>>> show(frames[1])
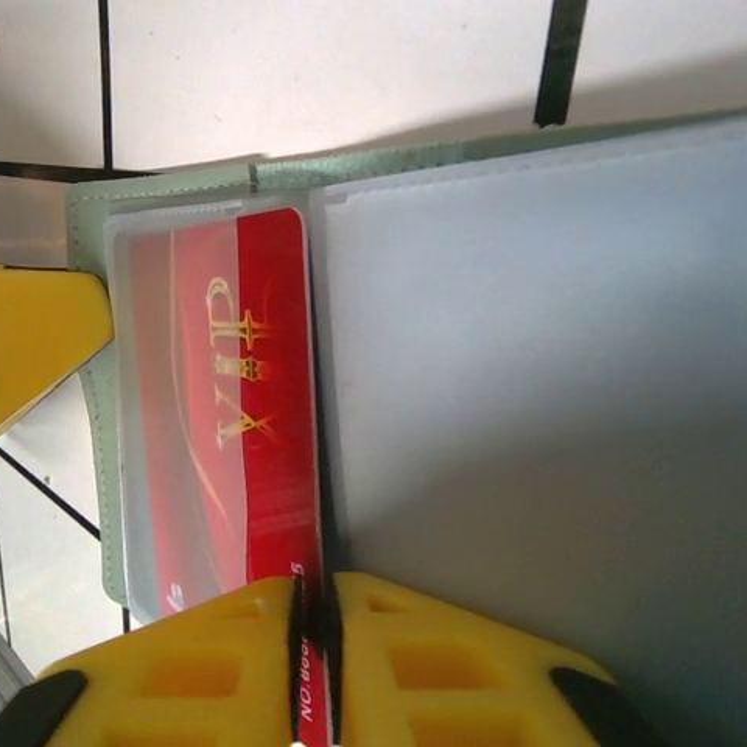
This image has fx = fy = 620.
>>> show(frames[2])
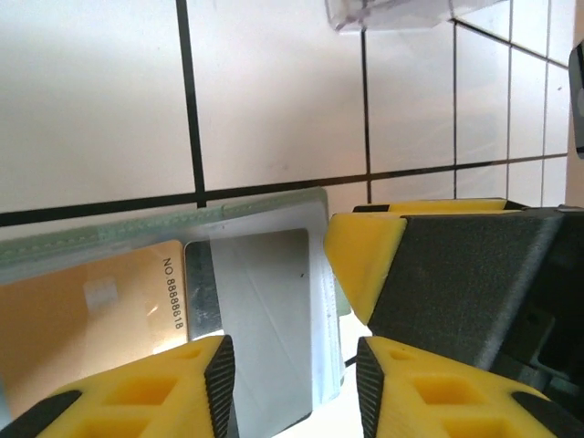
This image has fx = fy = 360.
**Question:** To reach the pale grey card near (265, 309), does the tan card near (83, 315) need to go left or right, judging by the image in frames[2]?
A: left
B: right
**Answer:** B

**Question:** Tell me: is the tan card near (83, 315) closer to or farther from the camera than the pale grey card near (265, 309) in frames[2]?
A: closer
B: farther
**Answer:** A

